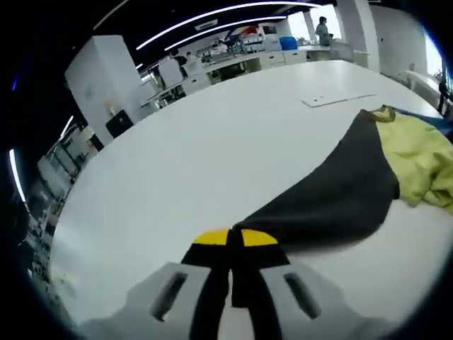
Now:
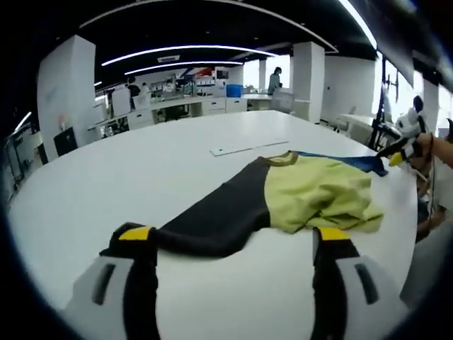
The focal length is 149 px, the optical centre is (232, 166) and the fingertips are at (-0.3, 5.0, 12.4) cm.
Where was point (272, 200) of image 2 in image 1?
[395, 164]
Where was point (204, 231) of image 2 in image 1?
[344, 206]
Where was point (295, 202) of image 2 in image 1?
[416, 170]
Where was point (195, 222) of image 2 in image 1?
[329, 194]
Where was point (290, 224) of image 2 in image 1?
[415, 195]
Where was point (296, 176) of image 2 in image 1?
[402, 136]
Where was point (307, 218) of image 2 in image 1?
[425, 190]
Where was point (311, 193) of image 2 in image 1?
[426, 160]
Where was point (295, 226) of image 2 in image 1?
[417, 198]
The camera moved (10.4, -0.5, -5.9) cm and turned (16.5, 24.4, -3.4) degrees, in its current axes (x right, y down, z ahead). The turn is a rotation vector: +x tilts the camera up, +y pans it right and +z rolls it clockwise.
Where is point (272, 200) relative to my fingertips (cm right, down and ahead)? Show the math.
In image 1: (395, 164)
Lens distortion: too large to triangulate
Depth ≈ 26.9 cm
Right of the camera ≈ 7.5 cm
Down from the camera ≈ 6.3 cm
From the fingertips = (right, down, depth) − fingertips = (7.5, 6.3, 26.9) − (-0.3, 5.0, 12.4) = (7.8, 1.3, 14.5) cm
Between the fingers? no
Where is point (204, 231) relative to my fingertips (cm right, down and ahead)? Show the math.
In image 1: (344, 206)
Lens distortion: too large to triangulate
Depth ≈ 21.2 cm
Right of the camera ≈ -4.4 cm
Down from the camera ≈ 10.0 cm
From the fingertips = (right, down, depth) − fingertips = (-4.4, 10.0, 21.2) − (-0.3, 5.0, 12.4) = (-4.1, 5.0, 8.8) cm
Between the fingers? no
